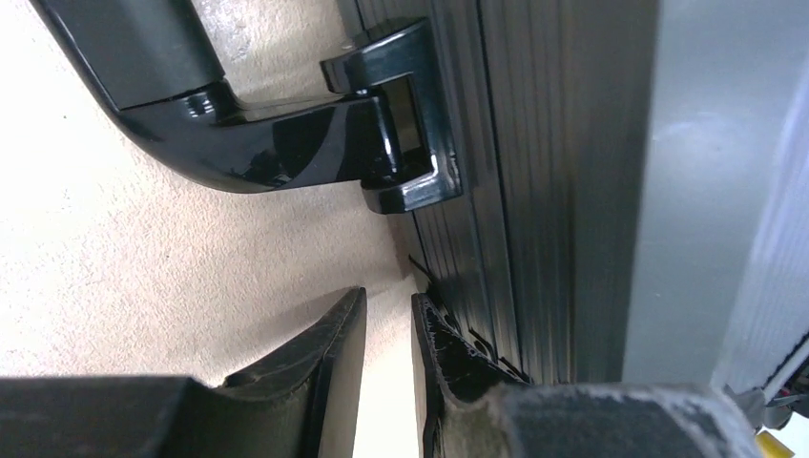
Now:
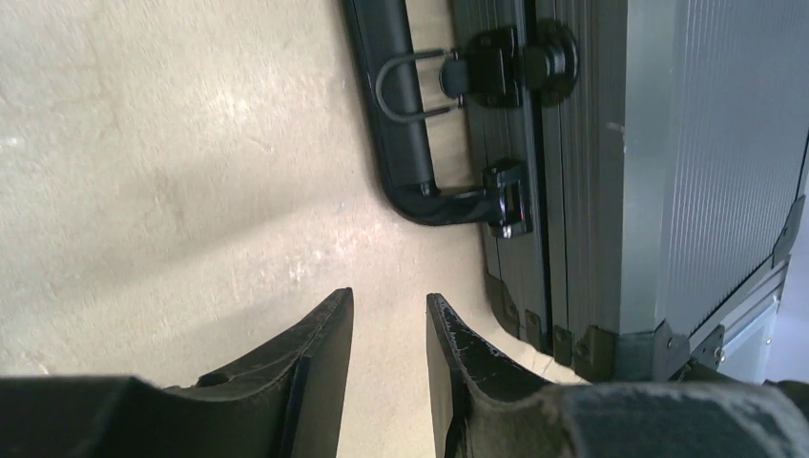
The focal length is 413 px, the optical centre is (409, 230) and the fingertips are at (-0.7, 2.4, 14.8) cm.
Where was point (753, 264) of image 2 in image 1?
out of view
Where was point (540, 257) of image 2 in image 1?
[477, 241]
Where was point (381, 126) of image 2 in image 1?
out of view
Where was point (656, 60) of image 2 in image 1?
out of view
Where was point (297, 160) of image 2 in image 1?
out of view
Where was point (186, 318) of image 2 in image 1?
out of view
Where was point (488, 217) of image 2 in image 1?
[358, 168]
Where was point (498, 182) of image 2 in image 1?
[370, 78]
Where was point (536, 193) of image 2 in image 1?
[458, 99]
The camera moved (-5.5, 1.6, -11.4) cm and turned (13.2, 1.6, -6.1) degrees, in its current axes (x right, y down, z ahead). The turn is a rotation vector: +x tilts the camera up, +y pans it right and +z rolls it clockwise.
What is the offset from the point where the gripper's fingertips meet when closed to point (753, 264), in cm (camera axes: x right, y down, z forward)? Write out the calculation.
Match in image 1: out of view, so can't triangulate
Estimated depth ≈ 25.5 cm
Right of the camera ≈ 21.5 cm
Down from the camera ≈ 2.1 cm
From the fingertips = (right, down, depth) - fingertips = (21.5, 2.1, 25.5) - (-0.7, 2.4, 14.8) = (22.2, -0.3, 10.7) cm
Between the fingers? no
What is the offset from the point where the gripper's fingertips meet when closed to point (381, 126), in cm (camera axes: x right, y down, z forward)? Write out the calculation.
Match in image 1: out of view, so can't triangulate
Estimated depth ≈ 19.0 cm
Right of the camera = (x - centre x) × depth / focal length = (381 - 409) × 19.0 / 413 = -1.3 cm
Down from the camera = (y - centre y) × depth / focal length = (126 - 230) × 19.0 / 413 = -4.8 cm
From the fingertips = (right, down, depth) - fingertips = (-1.3, -4.8, 19.0) - (-0.7, 2.4, 14.8) = (-0.6, -7.2, 4.2) cm
Between the fingers? no
